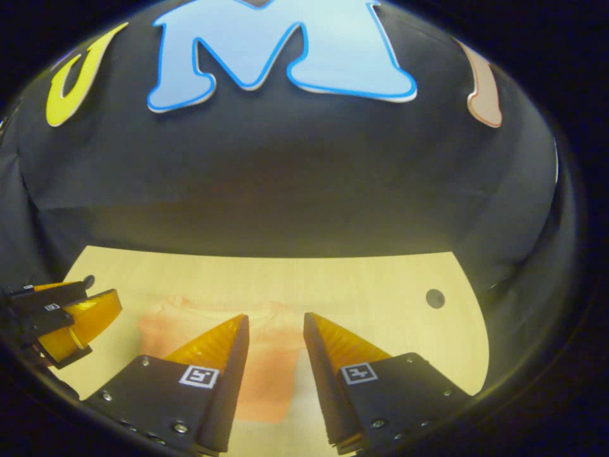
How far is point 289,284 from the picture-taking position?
1.489 ft

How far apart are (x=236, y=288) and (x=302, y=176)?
30.2 centimetres

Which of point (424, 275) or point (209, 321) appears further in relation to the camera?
point (424, 275)

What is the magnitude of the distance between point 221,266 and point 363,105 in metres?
0.490

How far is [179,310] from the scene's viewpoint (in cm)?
35.0

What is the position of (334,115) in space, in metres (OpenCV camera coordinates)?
(0.052, -0.188, 0.267)

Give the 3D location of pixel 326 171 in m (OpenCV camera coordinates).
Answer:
(0.039, -0.109, 0.341)

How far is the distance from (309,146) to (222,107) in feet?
0.481

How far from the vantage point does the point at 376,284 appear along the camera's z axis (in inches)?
18.24

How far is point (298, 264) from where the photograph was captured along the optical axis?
19.99 inches

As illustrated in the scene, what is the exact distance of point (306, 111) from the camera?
26.0 cm

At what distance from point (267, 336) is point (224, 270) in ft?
0.733

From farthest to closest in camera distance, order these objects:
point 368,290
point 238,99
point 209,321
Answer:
point 368,290, point 209,321, point 238,99

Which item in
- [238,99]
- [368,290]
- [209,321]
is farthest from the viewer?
[368,290]

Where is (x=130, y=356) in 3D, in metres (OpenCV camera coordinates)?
(-0.330, 0.281, 0.220)

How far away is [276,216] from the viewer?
41.2 centimetres

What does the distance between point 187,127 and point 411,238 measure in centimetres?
55.3

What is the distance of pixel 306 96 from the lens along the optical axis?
0.242m

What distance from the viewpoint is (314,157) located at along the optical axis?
0.319m

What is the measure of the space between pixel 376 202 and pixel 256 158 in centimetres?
24.4

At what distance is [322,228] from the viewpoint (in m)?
0.448

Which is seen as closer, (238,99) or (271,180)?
(238,99)
